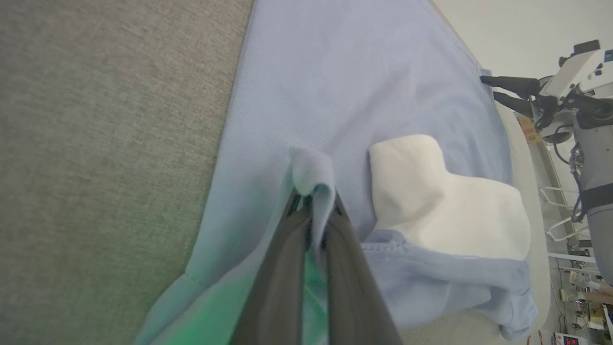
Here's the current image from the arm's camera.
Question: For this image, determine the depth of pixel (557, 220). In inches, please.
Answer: It's roughly 96.5 in from the lens.

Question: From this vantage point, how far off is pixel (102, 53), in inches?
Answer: Somewhere near 3.5 in.

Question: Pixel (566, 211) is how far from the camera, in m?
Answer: Close to 2.581 m.

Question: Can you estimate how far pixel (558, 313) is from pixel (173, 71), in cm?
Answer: 313.2 cm

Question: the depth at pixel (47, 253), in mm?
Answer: The depth is 75 mm.

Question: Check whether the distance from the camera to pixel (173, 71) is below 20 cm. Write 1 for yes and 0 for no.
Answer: 1

